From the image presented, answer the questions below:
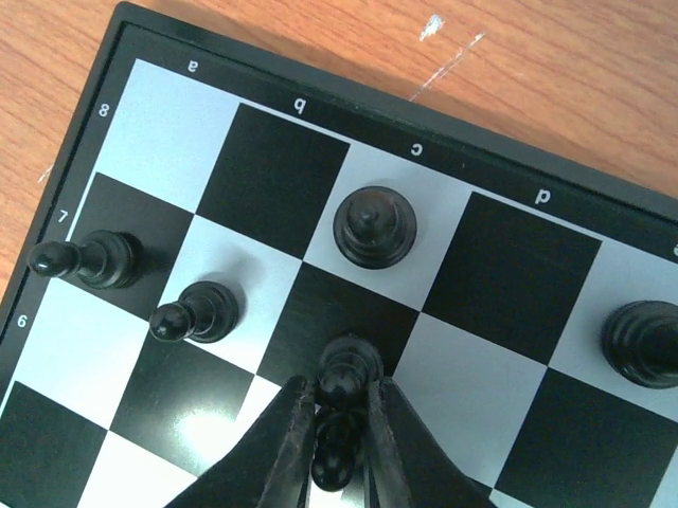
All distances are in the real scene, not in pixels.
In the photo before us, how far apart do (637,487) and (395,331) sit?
64 millimetres

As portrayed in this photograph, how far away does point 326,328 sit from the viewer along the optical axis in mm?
103

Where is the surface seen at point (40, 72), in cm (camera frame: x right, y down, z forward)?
(-9.8, -5.9, 13.5)

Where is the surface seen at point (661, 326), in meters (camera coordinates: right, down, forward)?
(0.065, 0.015, 0.082)

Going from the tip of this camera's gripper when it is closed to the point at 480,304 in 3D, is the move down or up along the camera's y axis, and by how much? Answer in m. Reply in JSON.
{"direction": "up", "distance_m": 0.020}

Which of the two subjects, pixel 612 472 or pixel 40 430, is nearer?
pixel 612 472

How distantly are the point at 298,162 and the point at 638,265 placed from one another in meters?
0.08

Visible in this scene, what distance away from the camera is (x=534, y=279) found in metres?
0.10

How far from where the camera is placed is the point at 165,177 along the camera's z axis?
0.11 meters

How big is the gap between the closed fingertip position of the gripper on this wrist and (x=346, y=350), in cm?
1.0

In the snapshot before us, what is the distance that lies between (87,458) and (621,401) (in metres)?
0.14

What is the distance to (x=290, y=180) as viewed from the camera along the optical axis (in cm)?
10.5

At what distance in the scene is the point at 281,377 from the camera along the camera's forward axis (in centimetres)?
10.4

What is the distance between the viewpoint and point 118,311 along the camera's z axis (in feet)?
0.36

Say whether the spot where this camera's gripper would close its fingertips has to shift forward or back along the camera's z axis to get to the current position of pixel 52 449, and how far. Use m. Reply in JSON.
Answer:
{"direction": "forward", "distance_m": 0.018}

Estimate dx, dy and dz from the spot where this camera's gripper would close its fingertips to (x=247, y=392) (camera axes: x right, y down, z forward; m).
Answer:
(-0.025, 0.003, 0.010)

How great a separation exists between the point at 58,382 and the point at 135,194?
5.7 cm

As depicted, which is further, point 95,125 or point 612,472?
point 95,125

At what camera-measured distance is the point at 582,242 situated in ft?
0.31

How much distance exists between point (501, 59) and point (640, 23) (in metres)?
0.04

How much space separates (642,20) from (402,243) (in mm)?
91

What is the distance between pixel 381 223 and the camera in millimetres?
69

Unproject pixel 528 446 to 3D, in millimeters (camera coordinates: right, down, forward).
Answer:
(44, 45, 96)

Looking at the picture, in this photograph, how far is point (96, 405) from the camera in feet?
0.37
